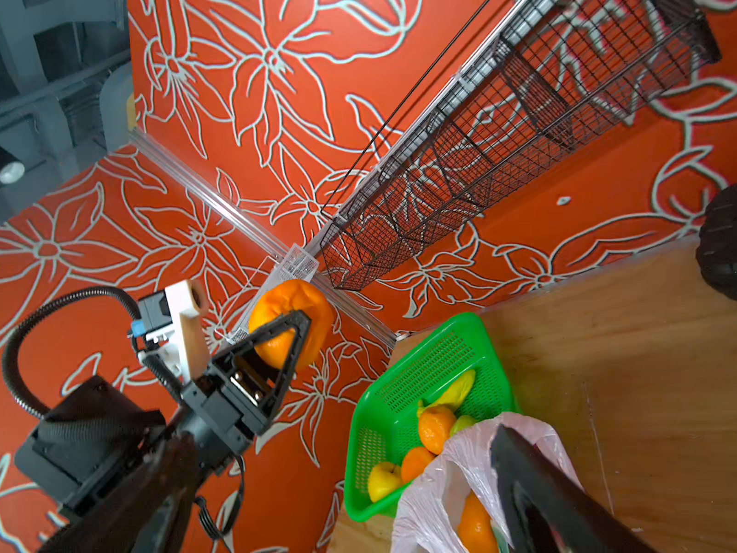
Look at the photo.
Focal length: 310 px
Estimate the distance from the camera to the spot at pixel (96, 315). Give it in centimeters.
62.0
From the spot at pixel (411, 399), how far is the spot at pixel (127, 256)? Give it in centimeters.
73.4
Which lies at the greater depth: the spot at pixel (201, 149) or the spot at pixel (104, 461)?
spot at pixel (201, 149)
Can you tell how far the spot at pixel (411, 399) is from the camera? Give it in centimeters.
73.0
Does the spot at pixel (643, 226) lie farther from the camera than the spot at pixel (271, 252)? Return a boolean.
False
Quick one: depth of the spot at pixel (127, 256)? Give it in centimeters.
68.9
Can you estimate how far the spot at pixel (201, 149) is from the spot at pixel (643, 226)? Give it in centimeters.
91.2
